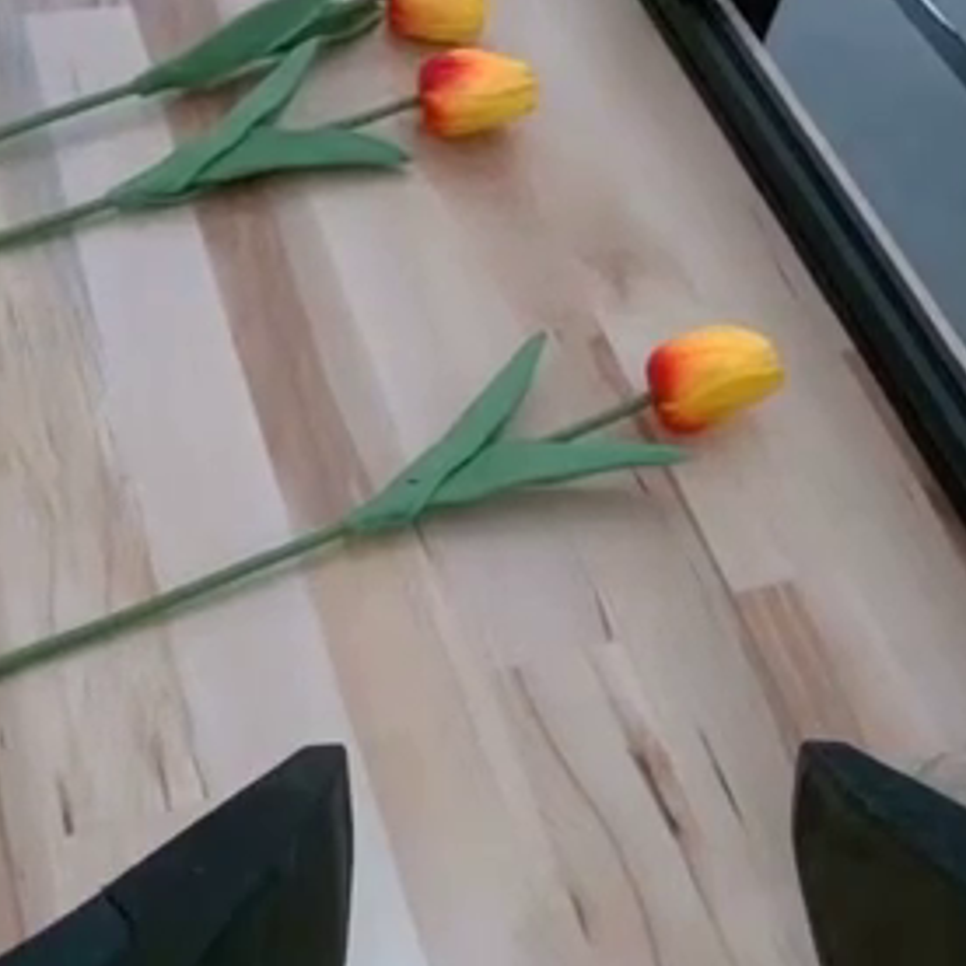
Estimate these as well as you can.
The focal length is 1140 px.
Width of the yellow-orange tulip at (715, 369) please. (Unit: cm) roughly 2.9 cm
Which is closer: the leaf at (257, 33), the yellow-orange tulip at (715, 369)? the yellow-orange tulip
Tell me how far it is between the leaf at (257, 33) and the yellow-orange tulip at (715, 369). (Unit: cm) roughly 24.1 cm
